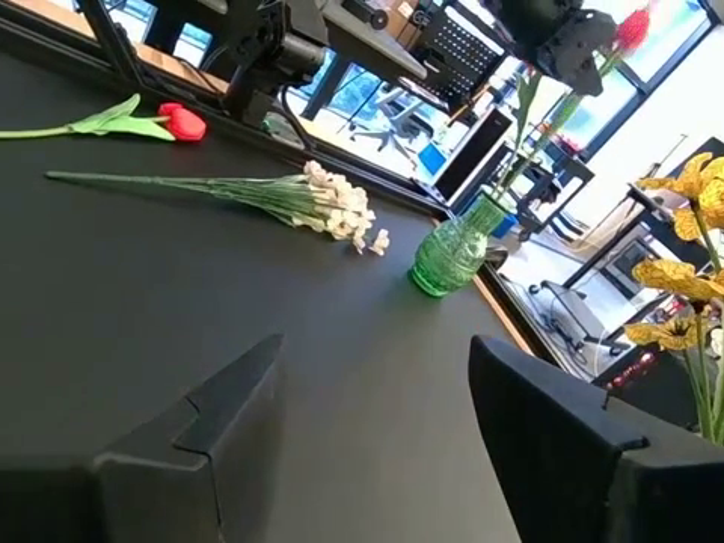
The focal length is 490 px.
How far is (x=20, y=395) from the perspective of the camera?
9.31 inches

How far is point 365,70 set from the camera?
41.31 inches

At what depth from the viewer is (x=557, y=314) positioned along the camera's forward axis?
3.871 metres

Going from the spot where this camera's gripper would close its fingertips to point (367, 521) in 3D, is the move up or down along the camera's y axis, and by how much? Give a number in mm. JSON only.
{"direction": "down", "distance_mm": 136}

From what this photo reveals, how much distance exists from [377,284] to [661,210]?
377.8 centimetres

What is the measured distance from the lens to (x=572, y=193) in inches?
186.08

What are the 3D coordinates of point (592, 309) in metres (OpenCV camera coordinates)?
(1.927, 0.322, 4.178)

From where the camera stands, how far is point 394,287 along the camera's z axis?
1.845 ft

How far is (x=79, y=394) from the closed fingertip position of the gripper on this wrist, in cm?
22.0

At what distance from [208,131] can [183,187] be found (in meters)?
0.151

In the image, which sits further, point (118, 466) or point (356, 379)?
point (356, 379)

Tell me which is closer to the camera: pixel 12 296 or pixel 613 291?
pixel 12 296

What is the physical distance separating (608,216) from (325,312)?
5103 mm

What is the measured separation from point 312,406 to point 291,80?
0.383m

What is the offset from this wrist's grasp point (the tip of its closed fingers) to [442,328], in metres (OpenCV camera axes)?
(0.084, 0.045, 0.448)

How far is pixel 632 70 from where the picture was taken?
476.4 centimetres

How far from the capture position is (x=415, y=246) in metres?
0.696

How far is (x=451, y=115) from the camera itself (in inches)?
103.06

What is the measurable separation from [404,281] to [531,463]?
1.679 ft

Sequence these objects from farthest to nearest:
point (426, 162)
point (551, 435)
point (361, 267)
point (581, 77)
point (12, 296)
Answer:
point (426, 162), point (361, 267), point (581, 77), point (12, 296), point (551, 435)

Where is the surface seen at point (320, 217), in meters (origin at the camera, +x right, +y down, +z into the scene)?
(-0.047, -0.060, 0.550)

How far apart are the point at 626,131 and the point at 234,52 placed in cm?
520.3

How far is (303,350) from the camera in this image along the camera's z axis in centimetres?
38.8

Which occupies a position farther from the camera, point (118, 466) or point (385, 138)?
point (385, 138)

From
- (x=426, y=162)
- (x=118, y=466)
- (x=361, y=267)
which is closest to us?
(x=118, y=466)

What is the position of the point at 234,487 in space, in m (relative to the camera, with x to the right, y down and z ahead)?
(-0.017, 0.029, 0.066)

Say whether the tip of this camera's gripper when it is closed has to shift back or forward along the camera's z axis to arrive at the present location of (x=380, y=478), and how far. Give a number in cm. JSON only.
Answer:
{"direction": "forward", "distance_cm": 22.8}
